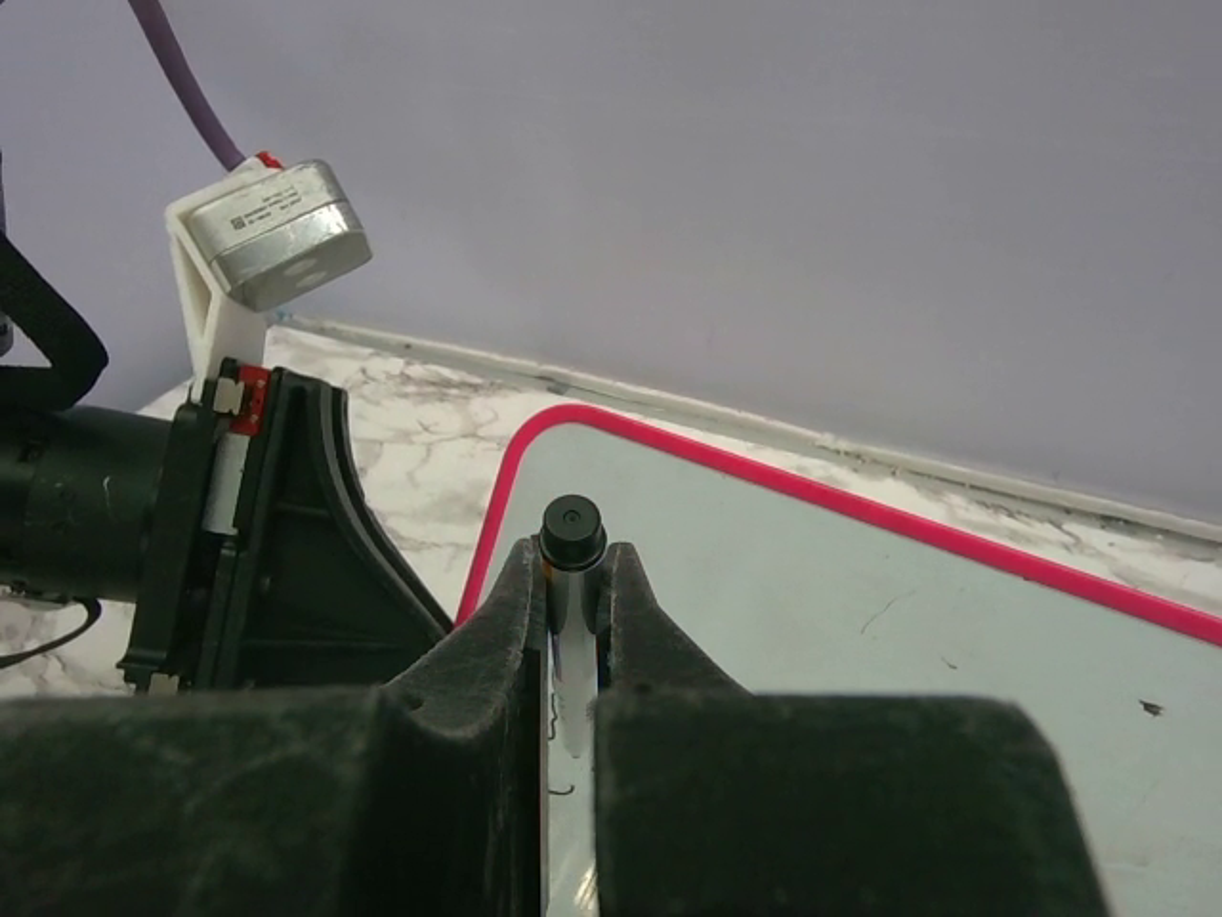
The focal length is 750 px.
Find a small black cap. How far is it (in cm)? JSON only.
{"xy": [575, 535], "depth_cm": 11.3}
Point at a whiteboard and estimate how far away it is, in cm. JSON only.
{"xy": [816, 591], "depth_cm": 20.1}
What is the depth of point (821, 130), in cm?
48.8
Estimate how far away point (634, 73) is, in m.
0.52
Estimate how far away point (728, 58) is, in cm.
48.6
